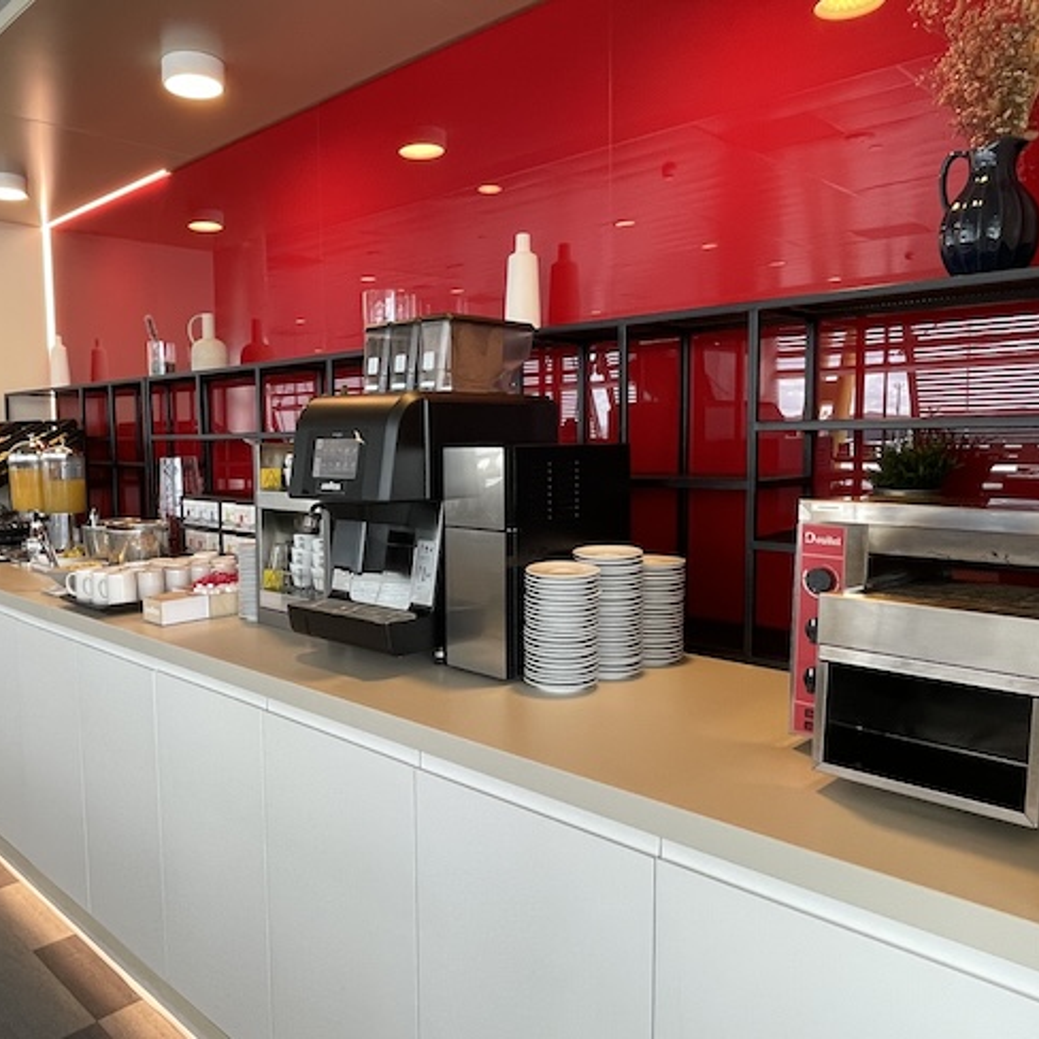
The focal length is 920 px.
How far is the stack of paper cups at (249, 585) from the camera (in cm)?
226.0
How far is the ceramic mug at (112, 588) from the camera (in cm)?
236.1
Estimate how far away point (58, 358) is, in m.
4.30
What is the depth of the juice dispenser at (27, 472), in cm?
352.5
